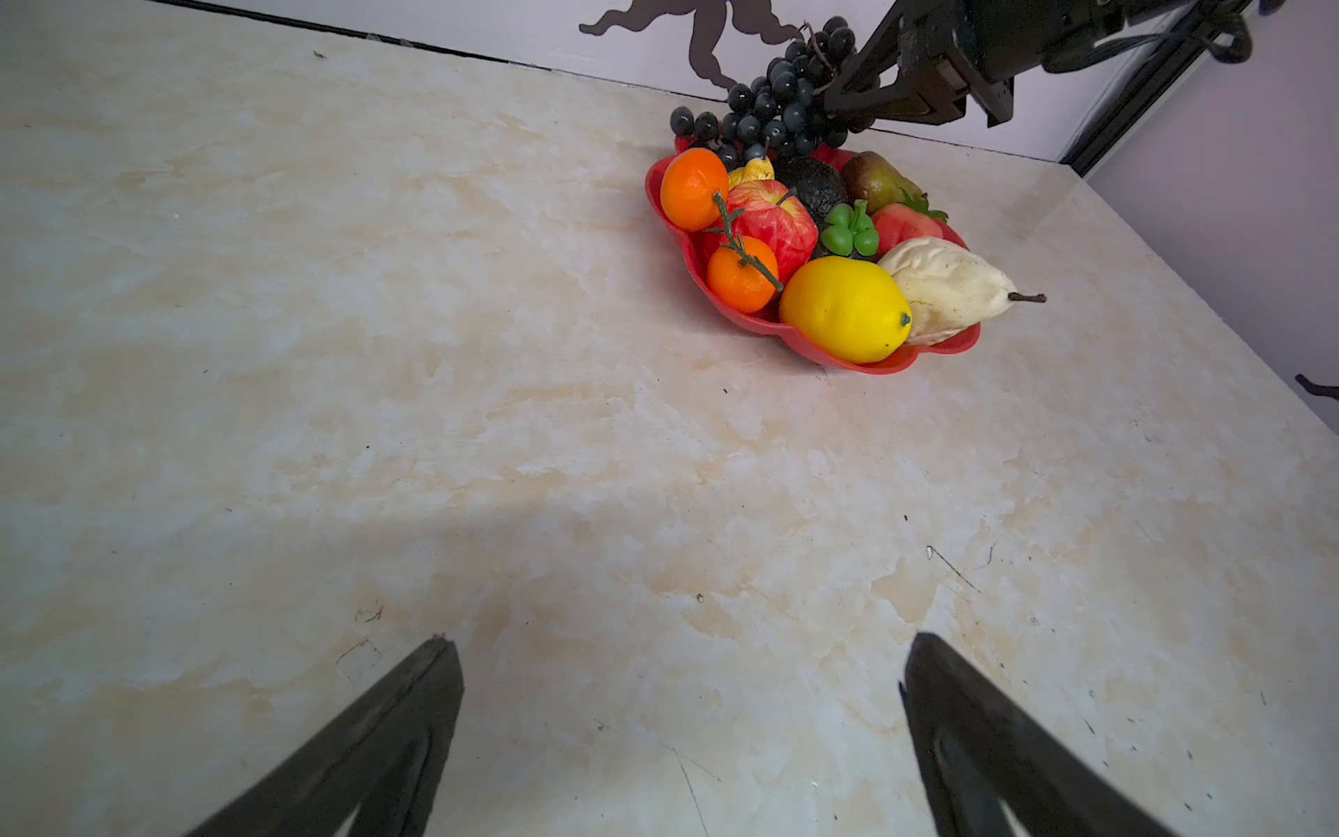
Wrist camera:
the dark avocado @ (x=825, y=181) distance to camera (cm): 36.5
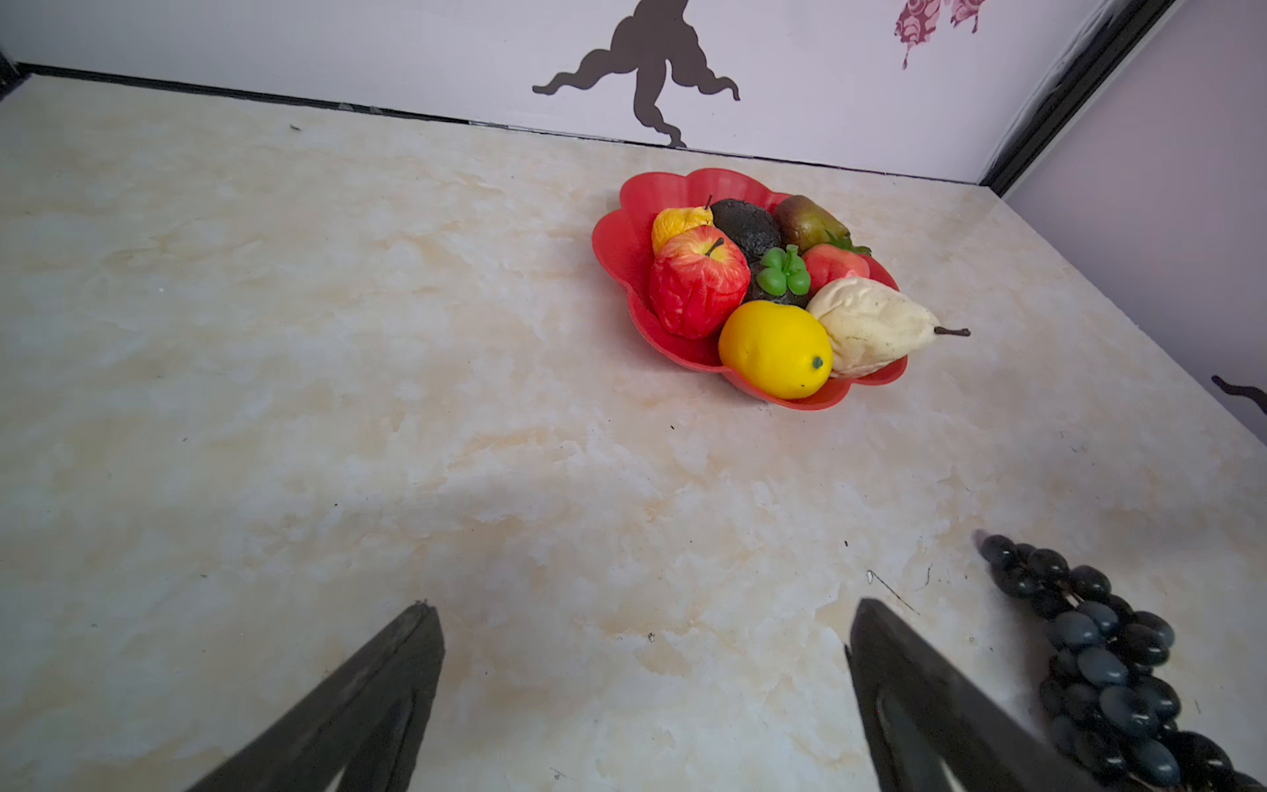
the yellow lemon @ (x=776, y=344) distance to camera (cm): 27.4
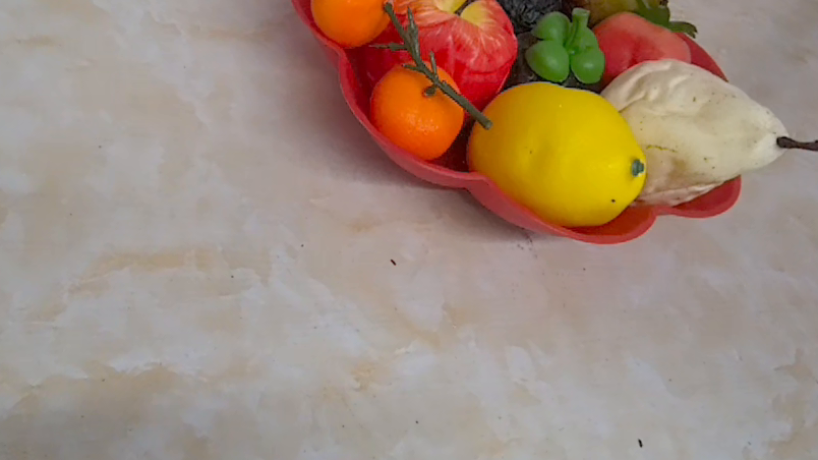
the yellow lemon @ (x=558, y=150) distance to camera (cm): 28.8
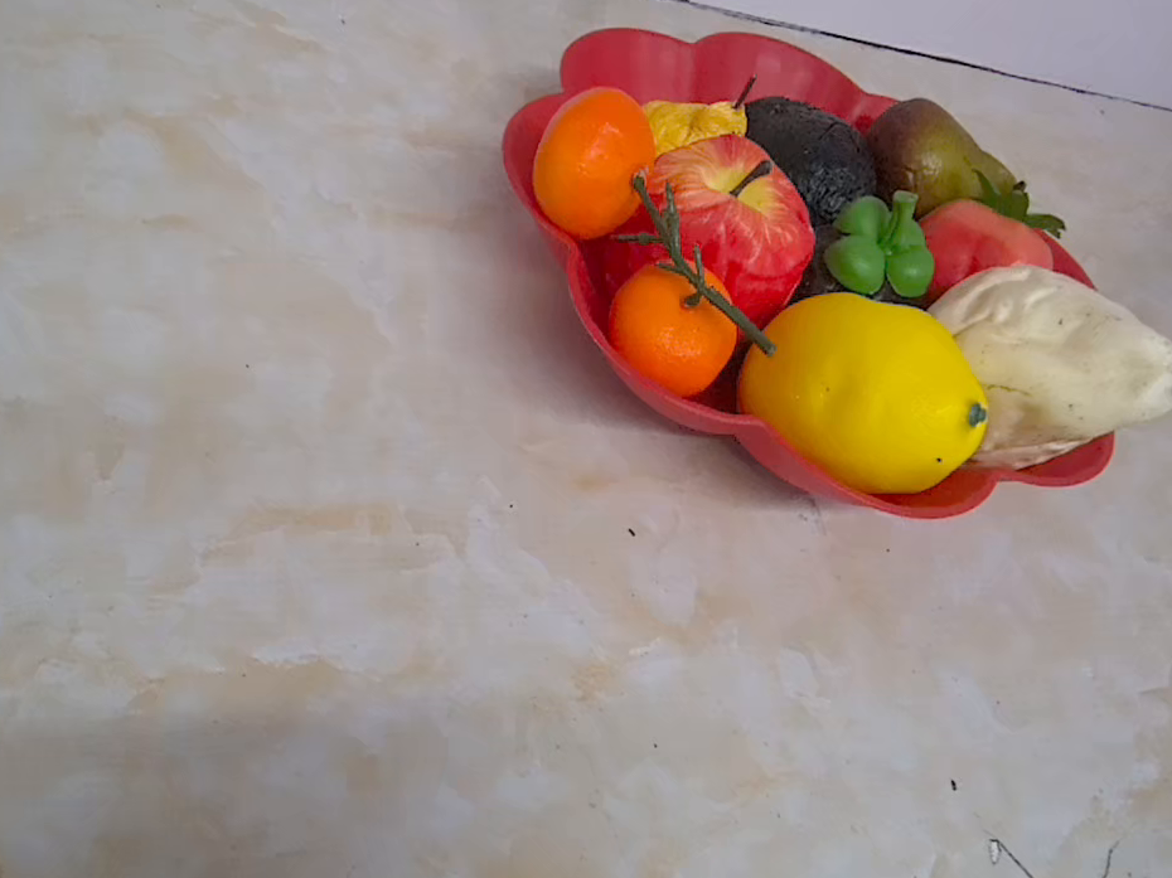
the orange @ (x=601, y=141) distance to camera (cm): 27.0
